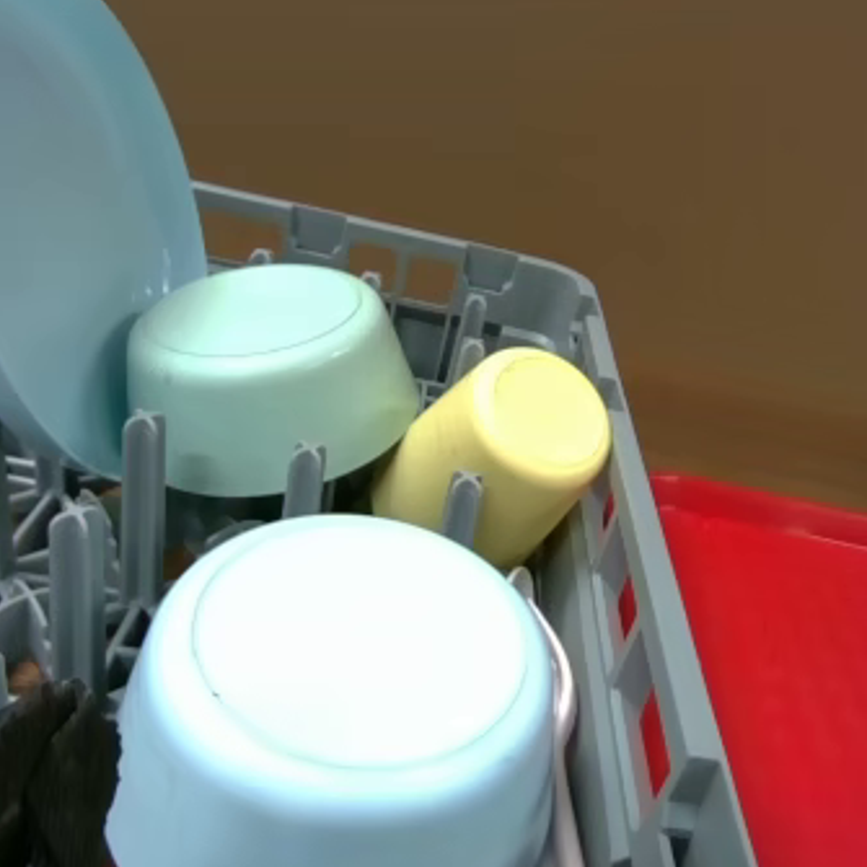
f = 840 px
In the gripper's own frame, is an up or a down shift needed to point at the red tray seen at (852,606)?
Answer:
Down
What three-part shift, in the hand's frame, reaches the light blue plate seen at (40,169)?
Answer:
17.3cm to the left, 2.3cm up, 24.2cm forward
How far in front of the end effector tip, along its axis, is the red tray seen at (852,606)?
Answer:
~26.5cm
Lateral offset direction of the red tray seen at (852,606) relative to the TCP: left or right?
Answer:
Right
